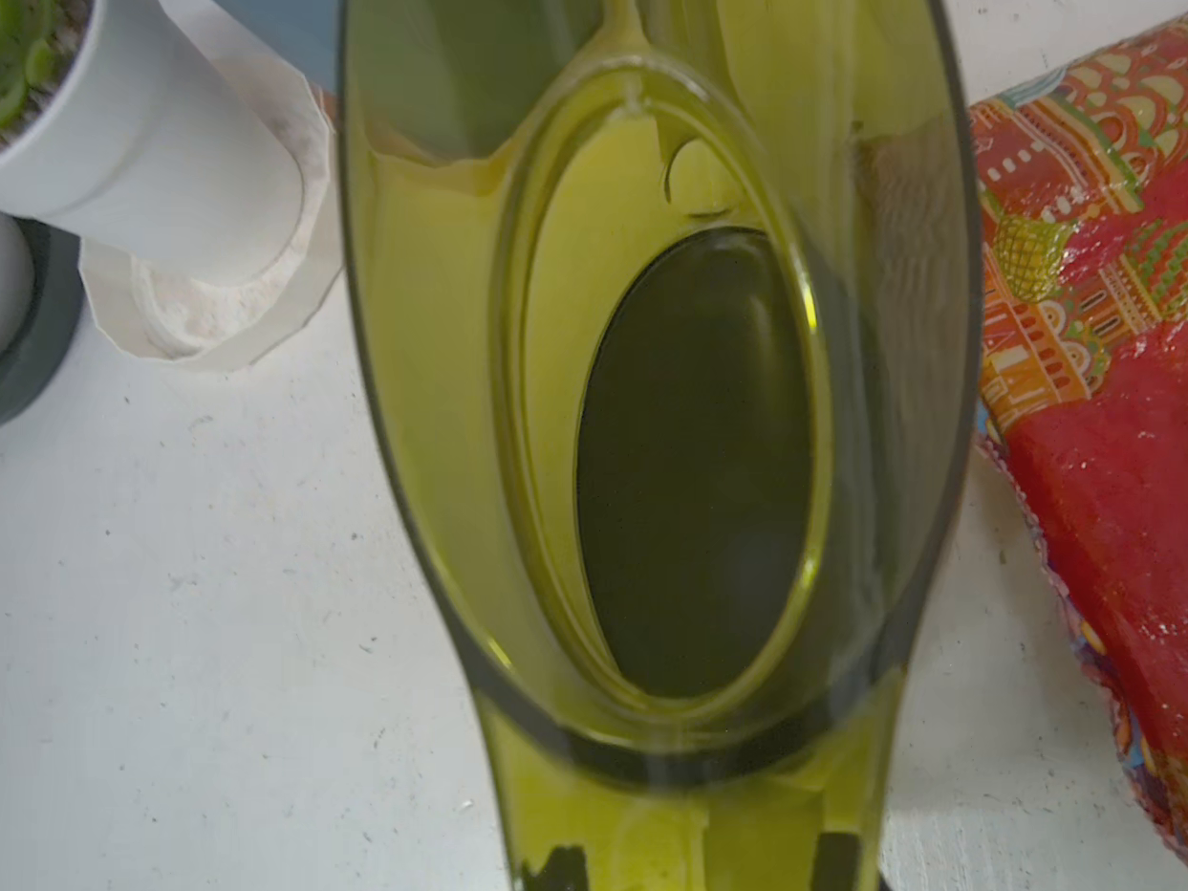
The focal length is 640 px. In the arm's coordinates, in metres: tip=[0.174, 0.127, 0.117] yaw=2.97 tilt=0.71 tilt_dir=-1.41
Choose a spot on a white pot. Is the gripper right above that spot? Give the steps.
White pot: pixel (143, 163)
Going straight down, the gripper lands at: (754, 744)
Gap right in the picture ≈ -0.188 m
Gap up in the picture ≈ 0.169 m
Picture right, in the arm's axes = (cos(yaw), sin(yaw)) = (cos(2.97), sin(2.97)) = (-0.985, 0.171)
Picture up, in the arm's axes = (-sin(yaw), cos(yaw)) = (-0.171, -0.985)
Move = gap right × picture right + gap up × picture up = -0.188 × (-0.985, 0.171) + 0.169 × (-0.171, -0.985) = (0.156, -0.199) m
Target = tip + move = (0.174, 0.127) + (0.156, -0.199) = (0.330, -0.072) m
Distance to move = √(0.156² + (-0.199)²) = 0.253 m
Lined up (within 0.02 m)? 0.253 ≥ 0.02, so no
